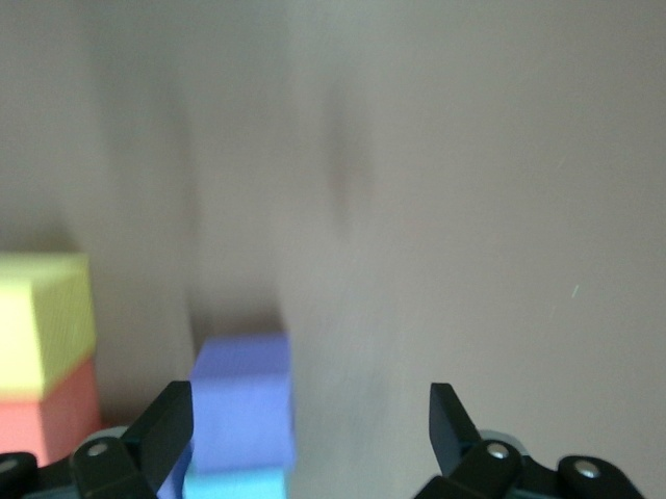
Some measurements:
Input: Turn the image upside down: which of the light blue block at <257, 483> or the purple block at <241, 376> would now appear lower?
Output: the purple block
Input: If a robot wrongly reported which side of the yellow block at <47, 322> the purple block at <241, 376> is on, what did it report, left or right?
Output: left
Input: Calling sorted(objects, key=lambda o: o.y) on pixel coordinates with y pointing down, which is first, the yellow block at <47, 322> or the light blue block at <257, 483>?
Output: the yellow block
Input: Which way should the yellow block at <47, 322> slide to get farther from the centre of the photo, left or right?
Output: left
